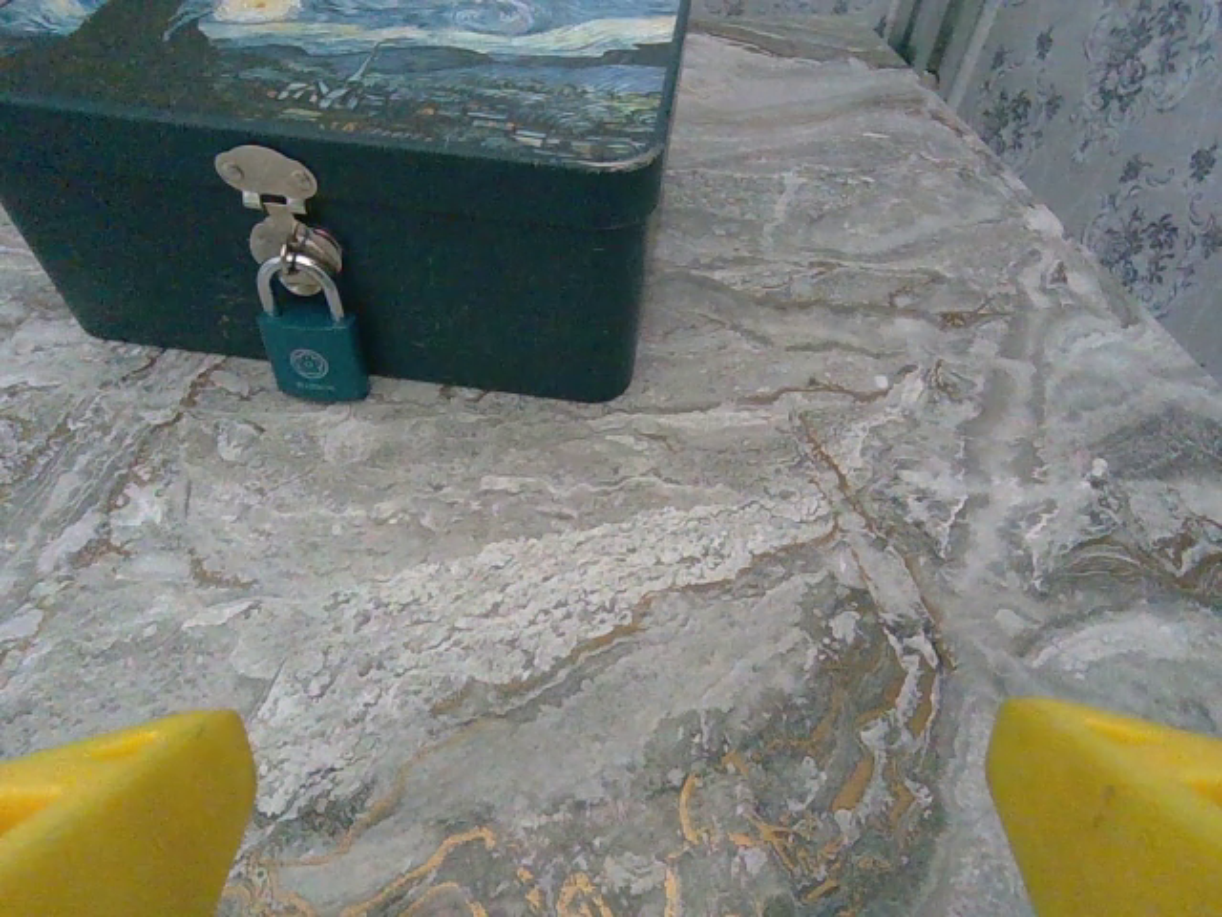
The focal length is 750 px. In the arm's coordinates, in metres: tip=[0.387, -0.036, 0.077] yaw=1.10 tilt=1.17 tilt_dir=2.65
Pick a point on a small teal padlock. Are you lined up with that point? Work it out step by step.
Small teal padlock: at (310, 348)
Spot straight below the gripper: (608, 866)
Error right in the image ≈ -0.078 m
Error up in the image ≈ 0.116 m
Image right, in the arm's axes = (cos(yaw), sin(yaw)) = (cos(1.10), sin(1.10)) = (0.454, 0.891)
Image up, in the arm's axes = (-sin(yaw), cos(yaw)) = (-0.891, 0.454)
Move = error right · image right + error up · image up = -0.078 · (0.454, 0.891) + 0.116 · (-0.891, 0.454) = (-0.139, -0.017) m
New position = tip + move = (0.387, -0.036) + (-0.139, -0.017) = (0.248, -0.053) m
Distance to move = √((-0.139)² + (-0.017)²) = 0.140 m
Lined up (within 0.02 m)? 0.140 ≥ 0.02, so no
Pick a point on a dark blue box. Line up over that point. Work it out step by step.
Dark blue box: at (480, 230)
Spot straight below the gripper: (608, 866)
Error right in the image ≈ -0.031 m
Error up in the image ≈ 0.118 m
Image right, in the arm's axes = (cos(yaw), sin(yaw)) = (cos(1.10), sin(1.10)) = (0.454, 0.891)
Image up, in the arm's axes = (-sin(yaw), cos(yaw)) = (-0.891, 0.454)
Move = error right · image right + error up · image up = -0.031 · (0.454, 0.891) + 0.118 · (-0.891, 0.454) = (-0.119, 0.026) m
New position = tip + move = (0.387, -0.036) + (-0.119, 0.026) = (0.268, -0.010) m
Distance to move = √((-0.119)² + 0.026²) = 0.122 m
Lined up already (within 0.02 m)? 0.122 ≥ 0.02, so no
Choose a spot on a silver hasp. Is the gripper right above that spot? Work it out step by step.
Silver hasp: at (270, 182)
Spot straight below the gripper: (608, 866)
Error right in the image ≈ -0.078 m
Error up in the image ≈ 0.122 m
Image right, in the arm's axes = (cos(yaw), sin(yaw)) = (cos(1.10), sin(1.10)) = (0.454, 0.891)
Image up, in the arm's axes = (-sin(yaw), cos(yaw)) = (-0.891, 0.454)
Move = error right · image right + error up · image up = -0.078 · (0.454, 0.891) + 0.122 · (-0.891, 0.454) = (-0.144, -0.014) m
New position = tip + move = (0.387, -0.036) + (-0.144, -0.014) = (0.243, -0.050) m
Distance to move = √((-0.144)² + (-0.014)²) = 0.145 m
Lined up (within 0.02 m)? 0.145 ≥ 0.02, so no
